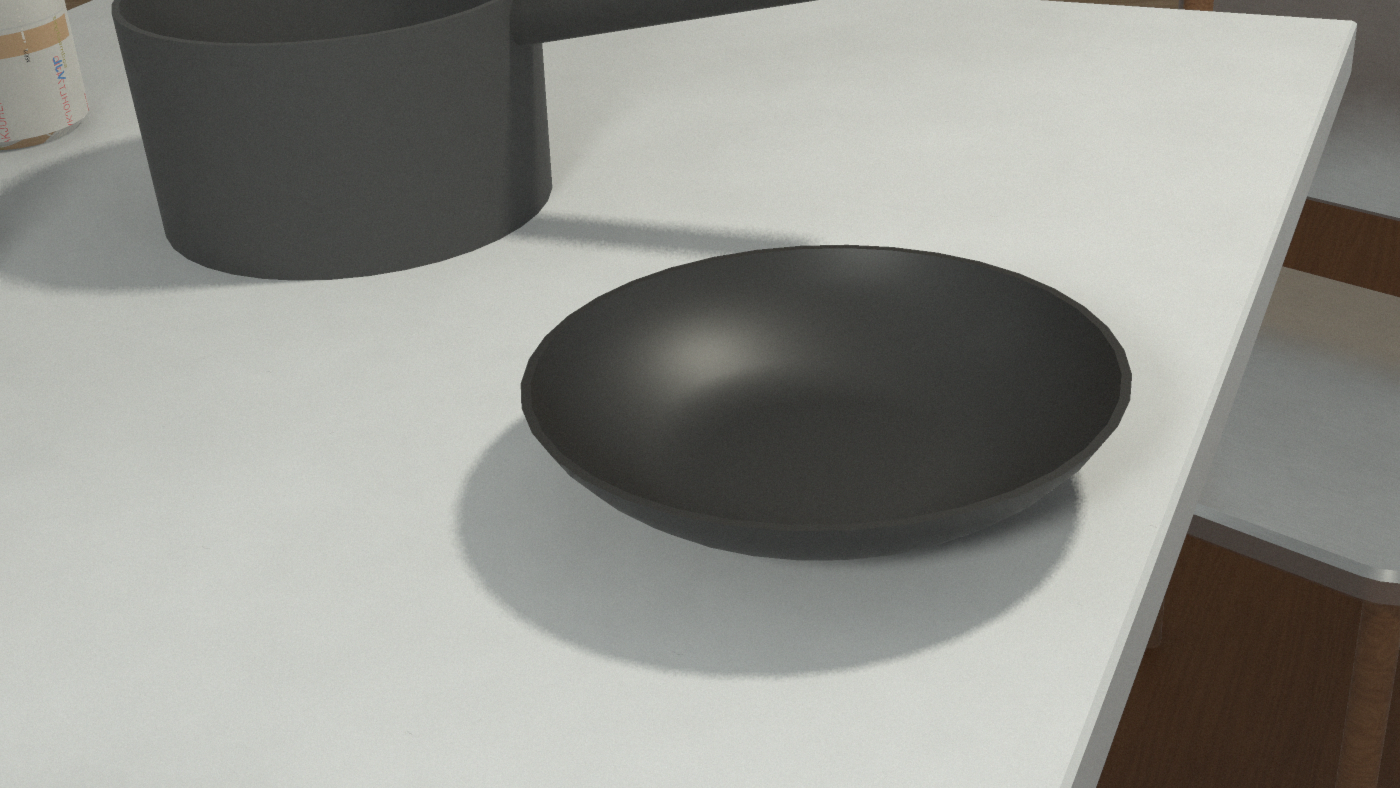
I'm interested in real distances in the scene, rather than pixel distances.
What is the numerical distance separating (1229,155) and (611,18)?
274mm

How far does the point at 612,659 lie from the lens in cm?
46.6

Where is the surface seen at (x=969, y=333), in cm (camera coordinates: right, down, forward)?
(8.8, -2.0, 58.0)

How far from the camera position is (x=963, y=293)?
1.923 ft

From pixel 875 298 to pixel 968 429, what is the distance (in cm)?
6.6

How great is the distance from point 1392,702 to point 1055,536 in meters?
1.439

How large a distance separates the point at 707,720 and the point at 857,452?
0.130 metres

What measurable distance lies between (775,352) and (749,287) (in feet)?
0.082

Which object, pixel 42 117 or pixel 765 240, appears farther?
pixel 42 117

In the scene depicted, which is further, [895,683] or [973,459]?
[973,459]

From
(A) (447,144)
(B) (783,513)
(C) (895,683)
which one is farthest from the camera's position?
(A) (447,144)

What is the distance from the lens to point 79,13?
41.39 inches

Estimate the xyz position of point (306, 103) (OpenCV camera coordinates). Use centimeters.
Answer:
(-14.5, -10.7, 65.5)

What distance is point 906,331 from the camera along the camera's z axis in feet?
1.937

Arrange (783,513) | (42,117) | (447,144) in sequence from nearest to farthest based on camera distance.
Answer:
(783,513) < (447,144) < (42,117)

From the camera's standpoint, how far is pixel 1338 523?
1.252 meters

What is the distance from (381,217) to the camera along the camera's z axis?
2.238 feet

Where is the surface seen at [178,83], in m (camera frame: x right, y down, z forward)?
(-0.195, -0.116, 0.665)

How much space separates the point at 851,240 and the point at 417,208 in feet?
0.556

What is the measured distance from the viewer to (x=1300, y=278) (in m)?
1.605

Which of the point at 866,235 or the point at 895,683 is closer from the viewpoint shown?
the point at 895,683

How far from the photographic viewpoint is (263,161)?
0.668 m

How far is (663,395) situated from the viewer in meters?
0.572
